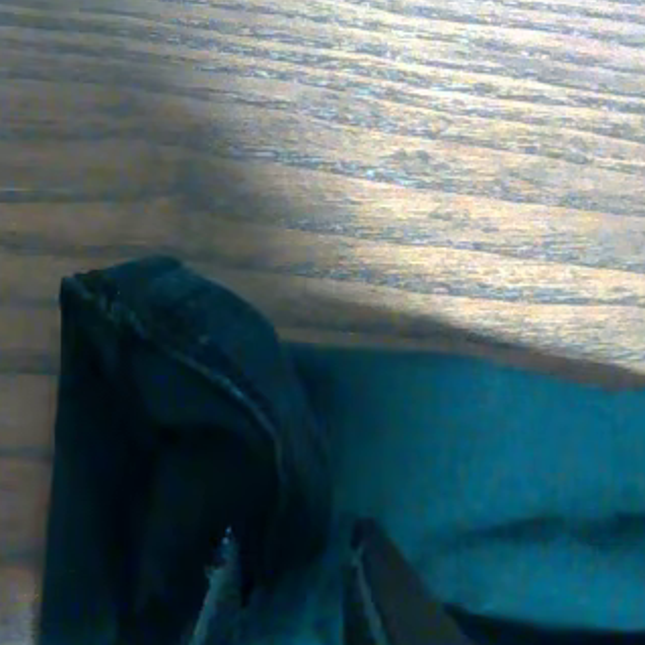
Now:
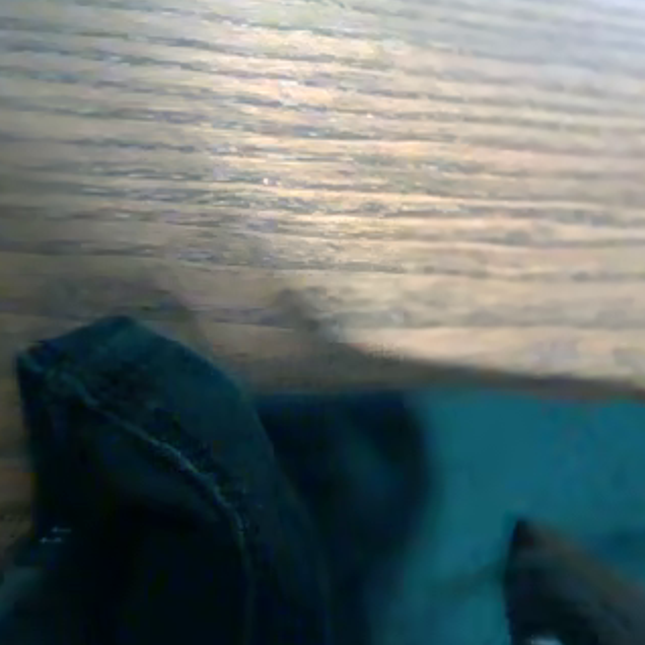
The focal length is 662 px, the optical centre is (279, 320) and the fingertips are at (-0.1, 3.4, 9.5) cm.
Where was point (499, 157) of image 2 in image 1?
[615, 52]
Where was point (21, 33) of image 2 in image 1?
out of view
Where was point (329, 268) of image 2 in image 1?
[439, 138]
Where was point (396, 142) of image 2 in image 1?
[513, 29]
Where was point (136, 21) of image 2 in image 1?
out of view
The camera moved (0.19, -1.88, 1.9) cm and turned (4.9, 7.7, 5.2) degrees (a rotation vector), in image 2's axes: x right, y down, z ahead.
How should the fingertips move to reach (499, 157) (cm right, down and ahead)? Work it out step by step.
Match in image 1: (615, 52)
Lens distortion: small
Corrected for the turn = (615, 52) rotated by (-4.9, -7.7, -5.2) degrees = (481, 105)
Disparity in y = 105 - 157 = -52 px
Pixels from centre = 105 - 320 = -215 px
Depth = (focal length × move down - pixels from centre × move ahead) / disparity = (662 × (-1.88) - (-215) × 1.9) / (-52) = (-1244.56 - (-408.5)) / (-52) = -836.06 / (-52) = 16.1 cm
Right of the camera = (x - centre x) × depth / focal length = (499 - 279) × 16.1 / 662 = 5.4 cm
Down from the camera = (y - centre y) × depth / focal length = (157 - 320) × 16.1 / 662 = -4.0 cm
From the fingertips = (right, down, depth) - fingertips = (5.4, -4.0, 16.1) - (-0.1, 3.4, 9.5) = (5.5, -7.4, 6.6) cm
Between the fingers? no
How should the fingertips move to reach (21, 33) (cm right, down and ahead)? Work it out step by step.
Match in image 1: out of view, so can't triangulate
Depth ≈ 11.6 cm
Right of the camera = (x - centre x) × depth / focal length = (21 - 279) × 11.6 / 662 = -4.5 cm
Down from the camera = (y - centre y) × depth / focal length = (33 - 320) × 11.6 / 662 = -5.0 cm
From the fingertips = (right, down, depth) - fingertips = (-4.5, -5.0, 11.6) - (-0.1, 3.4, 9.5) = (-4.4, -8.4, 2.1) cm
Between the fingers? no
